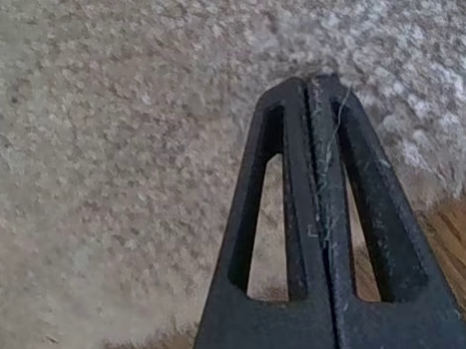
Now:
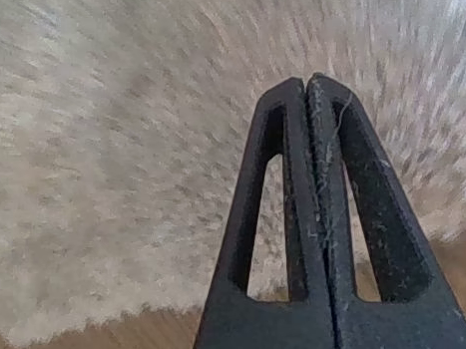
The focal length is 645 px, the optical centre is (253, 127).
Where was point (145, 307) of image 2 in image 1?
[104, 345]
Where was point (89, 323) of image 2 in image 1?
out of view
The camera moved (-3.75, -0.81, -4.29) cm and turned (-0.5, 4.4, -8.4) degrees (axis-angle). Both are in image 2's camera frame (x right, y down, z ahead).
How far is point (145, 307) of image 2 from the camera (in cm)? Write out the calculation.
In image 1: (104, 345)
Lens distortion: small
Without the rotation = (104, 345) rotated by (0.5, -4.4, 8.4) degrees = (21, 315)
Shift in x = 21 − 145 = -124 px
Pixels from centre = 21 − 253 = -232 px
Depth = (focal length × move right − pixels from centre × move ahead) ÷ shift = (645 × (-3.75) − (-232) × (-4.29)) ÷ (-124) = (-2418.75 − 995.28) ÷ (-124) = -3414.03 ÷ (-124) = 27.5 cm
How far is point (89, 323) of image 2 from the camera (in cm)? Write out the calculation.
In image 1: out of view, so can't triangulate
Depth by eye ≈ 30.5 cm
